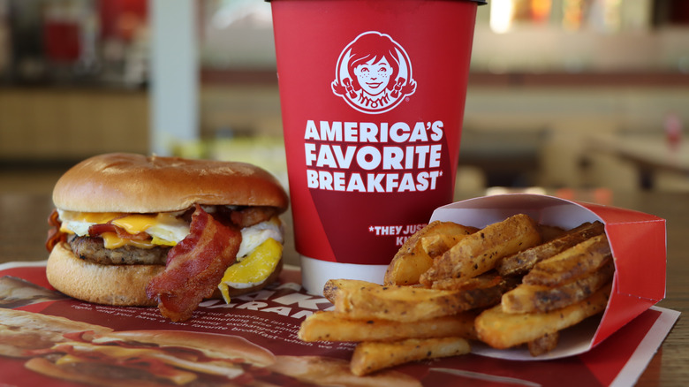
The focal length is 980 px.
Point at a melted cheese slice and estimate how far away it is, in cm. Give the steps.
Position in the image: (129, 223)
Edge pixels: (60, 220), (188, 231)
Span in pixels = sqrt((188 - 60)**2 + (231 - 220)**2) = 128 px
True span ~ 5.9 cm
Depth = focal length * true span / span in pixels = 980 * 5.9 / 128 = 45.2 cm
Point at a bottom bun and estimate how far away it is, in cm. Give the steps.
Position in the image: (115, 280)
Edge pixels: (46, 275), (272, 282)
Span in pixels = sqrt((272 - 46)**2 + (282 - 275)**2) = 226 px
True span ~ 10.3 cm
Depth = focal length * true span / span in pixels = 980 * 10.3 / 226 = 44.7 cm
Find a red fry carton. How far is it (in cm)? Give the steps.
Position in the image: (624, 246)
Edge pixels: (439, 208), (663, 296)
Span in pixels = sqrt((663 - 439)**2 + (296 - 208)**2) = 241 px
True span ~ 9.8 cm
Depth = focal length * true span / span in pixels = 980 * 9.8 / 241 = 39.9 cm
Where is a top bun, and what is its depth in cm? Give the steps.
Position in the image: (162, 185)
Edge pixels: (56, 185), (283, 188)
Span in pixels = sqrt((283 - 56)**2 + (188 - 185)**2) = 227 px
True span ~ 10.5 cm
Depth = focal length * true span / span in pixels = 980 * 10.5 / 227 = 45.3 cm
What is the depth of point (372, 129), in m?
0.43
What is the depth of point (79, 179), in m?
0.46
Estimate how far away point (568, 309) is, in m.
0.36
